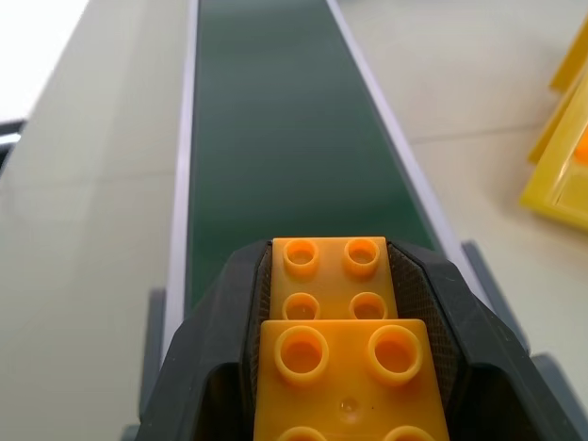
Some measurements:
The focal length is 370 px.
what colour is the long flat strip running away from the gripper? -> It's dark green, with pale edges along both sides.
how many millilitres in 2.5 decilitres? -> 2.5 decilitres is 250 millilitres.
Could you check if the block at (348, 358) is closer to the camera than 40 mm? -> no
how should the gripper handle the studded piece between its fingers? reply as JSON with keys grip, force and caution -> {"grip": "hold it by its flat opposite sides", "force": "firm but moderate", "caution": "keep it level and lower it gently before opening the fingers"}
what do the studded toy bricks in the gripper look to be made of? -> They look like moulded hard plastic.
